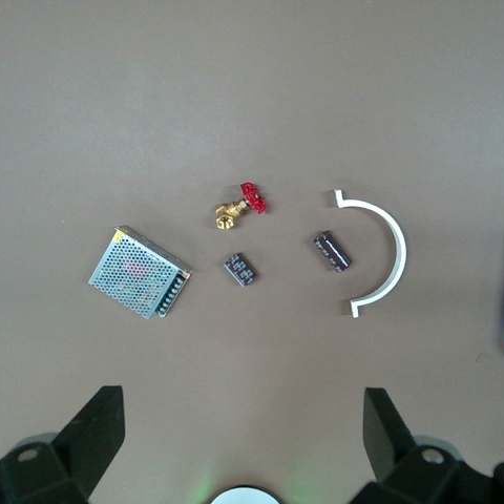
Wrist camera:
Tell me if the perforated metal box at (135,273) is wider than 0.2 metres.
No
